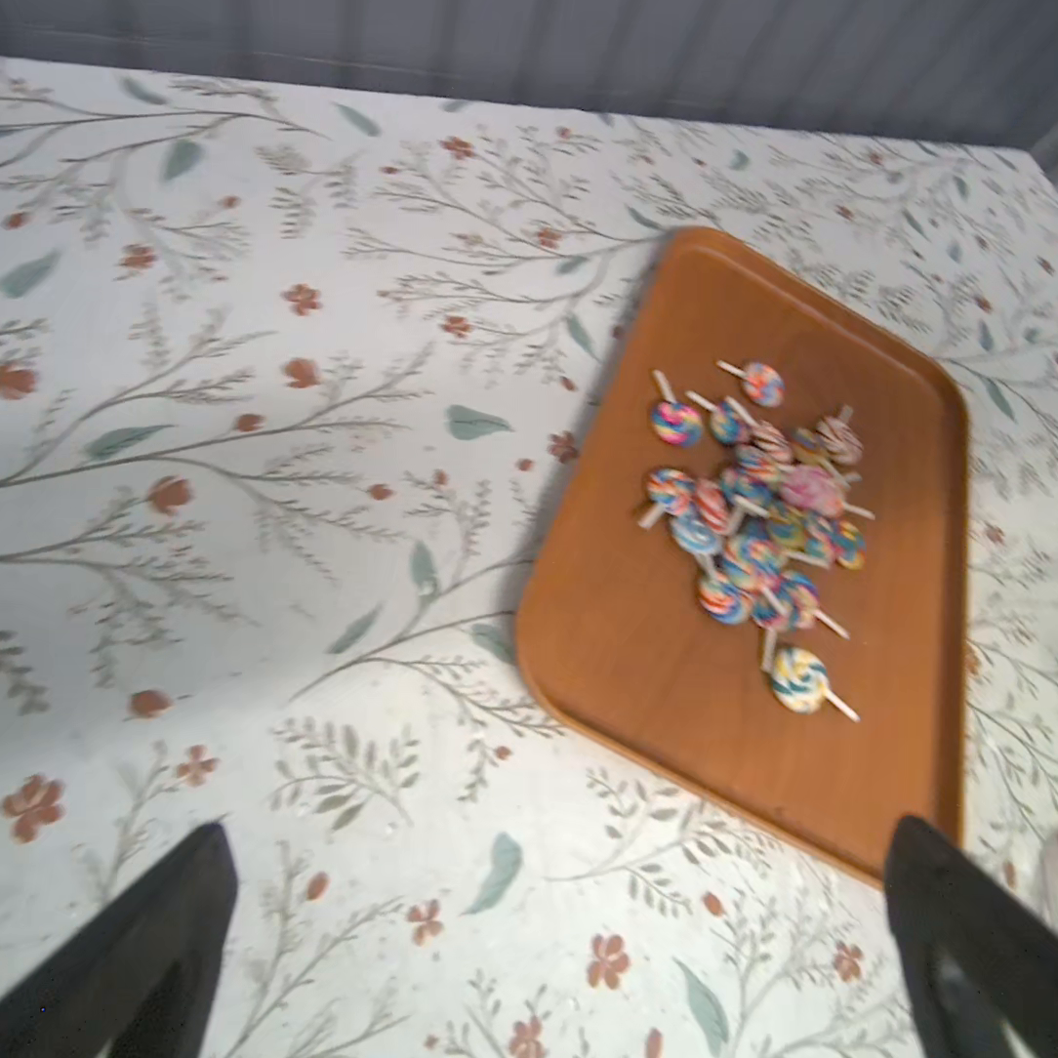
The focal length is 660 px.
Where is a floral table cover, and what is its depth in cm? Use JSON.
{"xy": [115, 377], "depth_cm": 27.2}
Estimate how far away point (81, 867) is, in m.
0.20
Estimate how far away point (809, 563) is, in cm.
34.1
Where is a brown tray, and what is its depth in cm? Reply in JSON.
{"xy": [635, 666], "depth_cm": 28.7}
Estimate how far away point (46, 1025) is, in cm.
6.3
